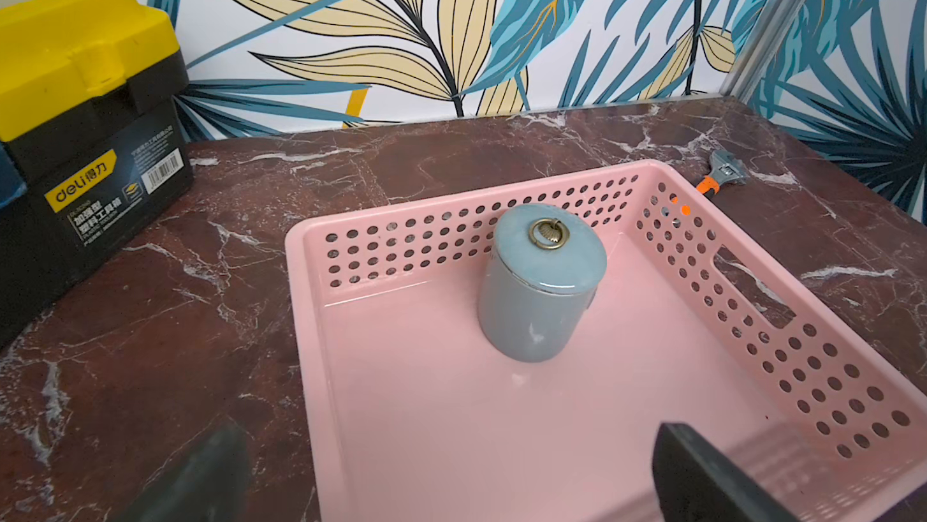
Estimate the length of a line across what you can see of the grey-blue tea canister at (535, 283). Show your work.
Actual size ≈ 7.3 cm
Opposite edges: (486, 271), (593, 297)
Size in the image = sqrt((593 - 486)^2 + (297 - 271)^2) = 110 px
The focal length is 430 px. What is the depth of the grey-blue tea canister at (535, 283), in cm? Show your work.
Depth = focal length * actual size / size in the image = 430 * 7.3 / 110 = 28.5 cm
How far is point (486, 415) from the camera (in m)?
0.296
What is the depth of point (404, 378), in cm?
30.6
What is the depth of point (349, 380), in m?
0.300
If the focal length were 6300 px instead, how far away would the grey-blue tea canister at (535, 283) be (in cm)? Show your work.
Depth = focal length * actual size / size in the image = 6300 * 7.3 / 110 = 418.1 cm
